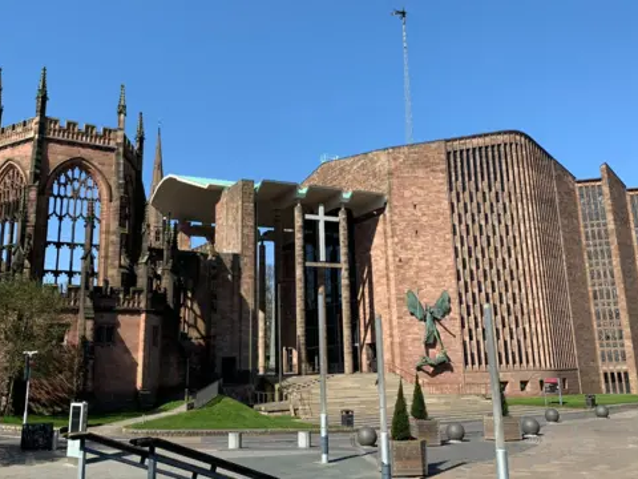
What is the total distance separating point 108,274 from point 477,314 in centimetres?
3153

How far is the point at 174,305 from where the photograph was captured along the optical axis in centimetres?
4366

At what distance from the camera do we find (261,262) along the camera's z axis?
5878 cm

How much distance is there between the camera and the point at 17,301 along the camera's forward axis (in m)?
33.0

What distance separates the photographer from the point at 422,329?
164 ft

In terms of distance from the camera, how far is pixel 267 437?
25.8 meters

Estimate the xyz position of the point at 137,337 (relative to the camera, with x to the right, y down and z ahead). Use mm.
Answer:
(-12333, 6643, 38859)

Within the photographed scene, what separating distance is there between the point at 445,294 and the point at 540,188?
53.7ft

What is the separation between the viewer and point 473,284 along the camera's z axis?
171 feet

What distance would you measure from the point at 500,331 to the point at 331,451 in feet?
119

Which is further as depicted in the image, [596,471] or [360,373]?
[360,373]

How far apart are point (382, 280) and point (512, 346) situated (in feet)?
43.2

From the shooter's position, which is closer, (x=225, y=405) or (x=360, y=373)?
(x=225, y=405)

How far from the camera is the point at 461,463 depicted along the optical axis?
16.7 m

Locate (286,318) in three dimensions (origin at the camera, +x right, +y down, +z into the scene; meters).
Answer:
(-3.68, 8.94, 64.77)

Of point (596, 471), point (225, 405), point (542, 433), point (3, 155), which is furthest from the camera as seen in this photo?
point (3, 155)

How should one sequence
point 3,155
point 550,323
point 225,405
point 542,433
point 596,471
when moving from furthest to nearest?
point 550,323
point 3,155
point 225,405
point 542,433
point 596,471

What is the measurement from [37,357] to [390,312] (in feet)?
95.6

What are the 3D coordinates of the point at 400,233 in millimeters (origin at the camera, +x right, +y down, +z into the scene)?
(7460, -544, 52465)

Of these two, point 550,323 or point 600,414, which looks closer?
point 600,414

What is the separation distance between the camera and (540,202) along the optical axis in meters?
56.9

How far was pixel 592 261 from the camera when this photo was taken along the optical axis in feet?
212

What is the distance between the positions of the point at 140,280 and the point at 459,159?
3172 cm
